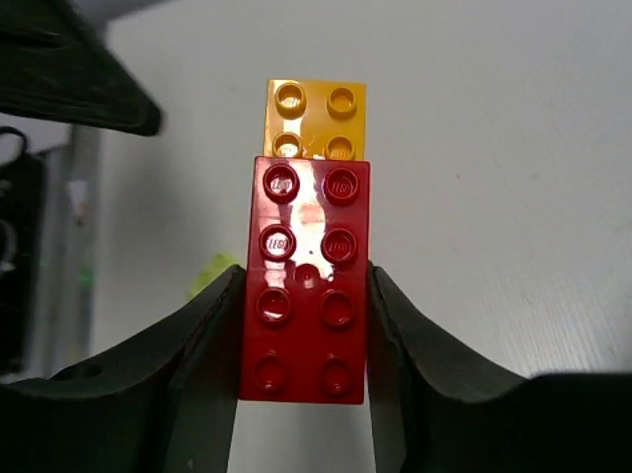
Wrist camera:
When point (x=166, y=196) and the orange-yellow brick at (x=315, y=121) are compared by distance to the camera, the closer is the orange-yellow brick at (x=315, y=121).
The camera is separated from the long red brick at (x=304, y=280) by 14 centimeters.
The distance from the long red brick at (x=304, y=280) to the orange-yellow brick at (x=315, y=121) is 5 centimeters.
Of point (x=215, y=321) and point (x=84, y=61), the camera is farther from point (x=84, y=61).
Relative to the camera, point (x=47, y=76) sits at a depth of 18 centimeters.
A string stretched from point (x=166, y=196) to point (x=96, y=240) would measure 7 centimeters.
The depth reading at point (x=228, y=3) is 53 centimeters.
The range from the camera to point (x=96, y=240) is 44 centimeters.
